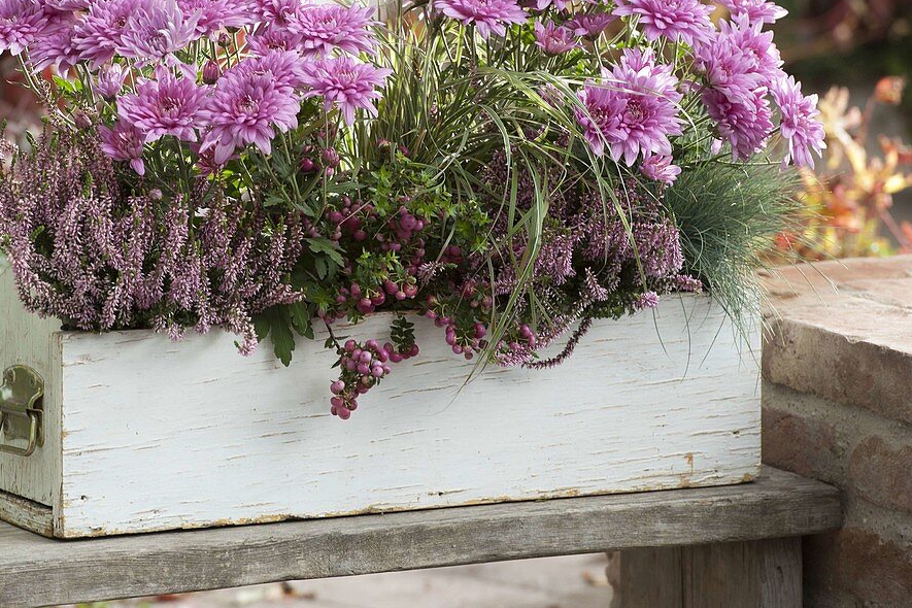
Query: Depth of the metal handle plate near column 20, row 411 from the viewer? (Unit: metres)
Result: Close to 1.491 m.
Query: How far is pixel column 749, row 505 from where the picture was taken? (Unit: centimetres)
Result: Roughly 160.9 cm from the viewpoint.
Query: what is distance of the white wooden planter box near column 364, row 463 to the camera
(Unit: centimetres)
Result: Maybe 152.4 cm.
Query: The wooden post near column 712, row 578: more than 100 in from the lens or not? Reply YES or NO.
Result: NO.
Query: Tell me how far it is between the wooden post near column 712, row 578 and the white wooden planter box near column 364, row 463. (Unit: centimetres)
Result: 39.7 cm
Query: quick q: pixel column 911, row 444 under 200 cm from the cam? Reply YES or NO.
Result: YES.
